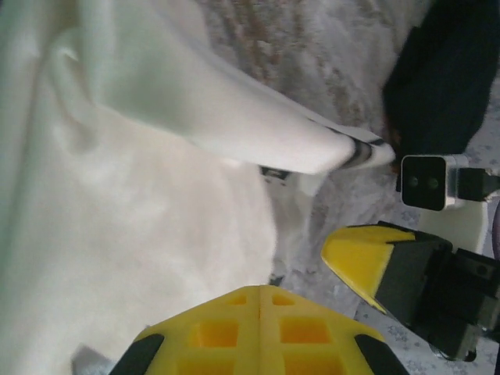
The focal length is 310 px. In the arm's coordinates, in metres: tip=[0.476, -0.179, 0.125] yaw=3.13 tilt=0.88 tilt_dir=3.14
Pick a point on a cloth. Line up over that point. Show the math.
Cloth: pixel (137, 216)
Where the gripper would land: (145, 231)
Offset right in the picture: about -0.002 m
Offset up in the picture: about 0.008 m
Picture right, in the arm's axes = (cos(yaw), sin(yaw)) = (cos(3.13), sin(3.13)) = (-1.000, 0.012)
Picture up, in the arm's axes = (-sin(yaw), cos(yaw)) = (-0.012, -1.000)
Move = offset right * picture right + offset up * picture up = -0.002 * (-1.000, 0.012) + 0.008 * (-0.012, -1.000) = (0.002, -0.008) m
Target = tip + move = (0.476, -0.179) + (0.002, -0.008) = (0.478, -0.187) m
Length of the move = sqrt(0.002^2 + (-0.008)^2) = 0.008 m
Lined up before the move (within 0.02 m)? 0.008 < 0.02, so yes
